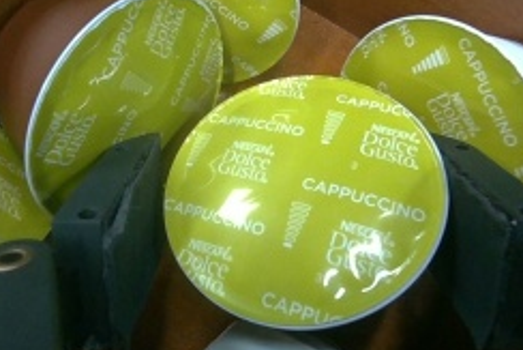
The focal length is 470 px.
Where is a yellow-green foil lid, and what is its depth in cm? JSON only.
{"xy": [307, 196], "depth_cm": 7.3}
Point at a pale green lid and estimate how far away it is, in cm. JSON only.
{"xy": [429, 61], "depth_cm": 9.5}
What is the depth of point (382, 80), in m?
0.104
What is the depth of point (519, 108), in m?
0.086
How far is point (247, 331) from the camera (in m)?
0.083
